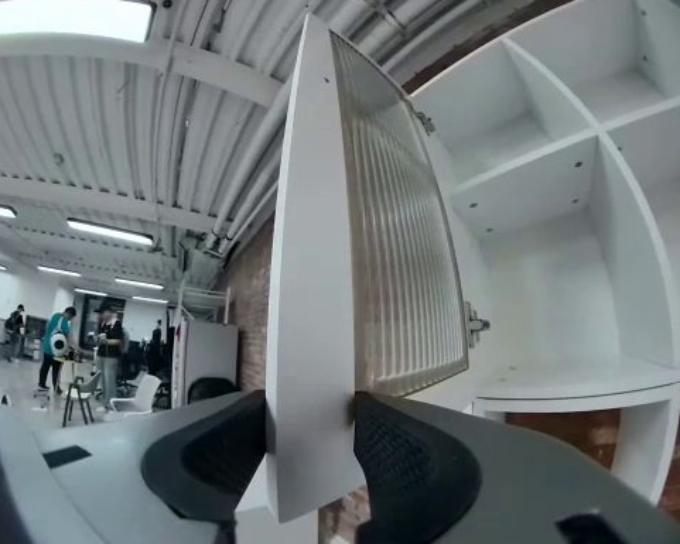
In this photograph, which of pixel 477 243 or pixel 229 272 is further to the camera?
pixel 229 272

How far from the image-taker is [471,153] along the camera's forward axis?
0.54m

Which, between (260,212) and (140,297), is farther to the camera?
(140,297)

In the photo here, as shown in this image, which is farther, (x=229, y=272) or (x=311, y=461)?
(x=229, y=272)

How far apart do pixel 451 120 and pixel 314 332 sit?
66.4cm

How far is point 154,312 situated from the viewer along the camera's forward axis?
126.73 inches

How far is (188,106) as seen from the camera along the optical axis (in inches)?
45.82

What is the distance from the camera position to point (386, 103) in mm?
246

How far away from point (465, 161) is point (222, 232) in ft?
7.72

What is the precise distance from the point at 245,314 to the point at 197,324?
476mm

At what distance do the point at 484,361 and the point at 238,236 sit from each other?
233.1 cm

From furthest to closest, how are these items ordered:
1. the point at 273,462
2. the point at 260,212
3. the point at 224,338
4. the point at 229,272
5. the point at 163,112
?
1. the point at 229,272
2. the point at 260,212
3. the point at 224,338
4. the point at 163,112
5. the point at 273,462

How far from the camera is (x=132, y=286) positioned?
313.0cm

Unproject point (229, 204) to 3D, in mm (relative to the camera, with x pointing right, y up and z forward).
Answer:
(-959, 612, 1698)

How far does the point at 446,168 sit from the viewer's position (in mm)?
420

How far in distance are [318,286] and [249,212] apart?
2000 mm

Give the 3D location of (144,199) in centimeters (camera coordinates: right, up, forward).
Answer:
(-237.2, 94.1, 196.3)

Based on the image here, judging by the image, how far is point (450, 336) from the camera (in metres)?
0.19

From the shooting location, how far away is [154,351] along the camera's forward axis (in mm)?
2682

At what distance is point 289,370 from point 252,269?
212.9 cm

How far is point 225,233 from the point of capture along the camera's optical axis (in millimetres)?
2247

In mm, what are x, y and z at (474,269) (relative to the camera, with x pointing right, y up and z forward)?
(240, 7, 353)

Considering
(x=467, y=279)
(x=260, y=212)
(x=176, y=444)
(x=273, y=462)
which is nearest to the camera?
(x=176, y=444)
